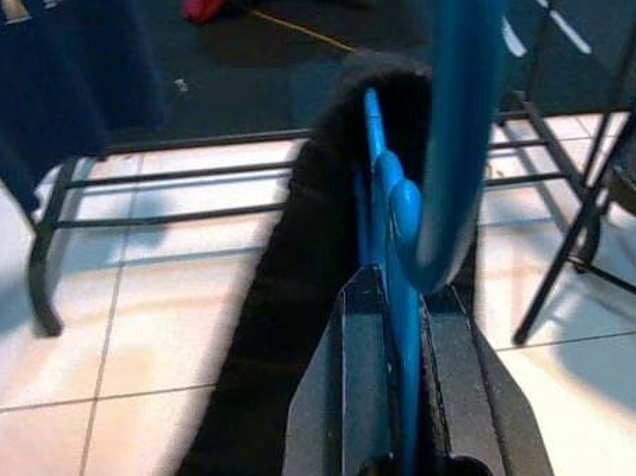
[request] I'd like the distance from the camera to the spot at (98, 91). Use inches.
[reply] 32.7 inches from the camera.
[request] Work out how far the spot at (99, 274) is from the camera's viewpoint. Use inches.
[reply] 41.5 inches from the camera.
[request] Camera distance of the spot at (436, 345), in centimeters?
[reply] It's roughly 7.8 centimeters from the lens.
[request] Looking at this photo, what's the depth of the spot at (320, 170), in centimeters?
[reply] Close to 13.7 centimeters.
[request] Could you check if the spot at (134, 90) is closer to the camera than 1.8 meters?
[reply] Yes.
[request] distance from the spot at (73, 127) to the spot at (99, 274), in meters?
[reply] Approximately 0.324 meters.
